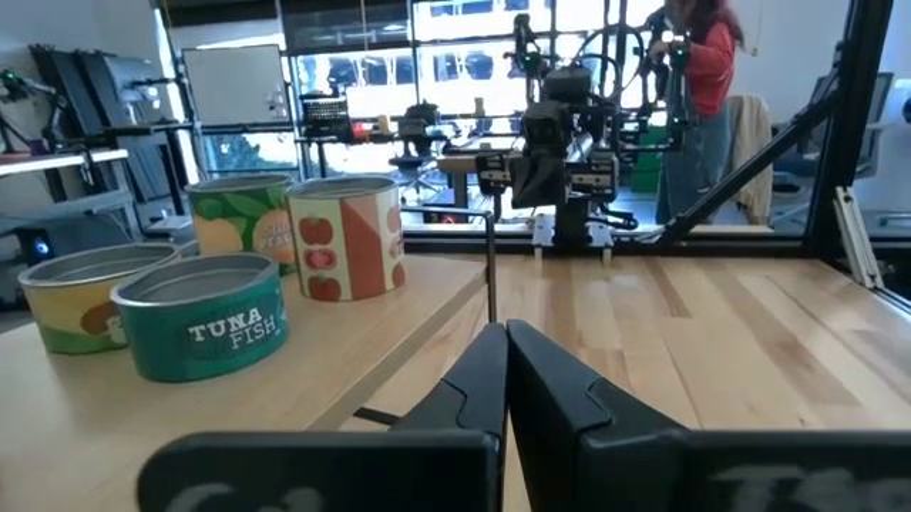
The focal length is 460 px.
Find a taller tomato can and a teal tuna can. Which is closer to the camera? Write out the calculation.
Taller tomato can: pixel (345, 236), depth ≈ 23.6 cm
Teal tuna can: pixel (201, 320), depth ≈ 17.3 cm
Comparison: 17.3 < 23.6
Closer: teal tuna can
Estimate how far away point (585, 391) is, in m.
0.069
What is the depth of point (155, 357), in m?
0.175
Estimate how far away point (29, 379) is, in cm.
18.6
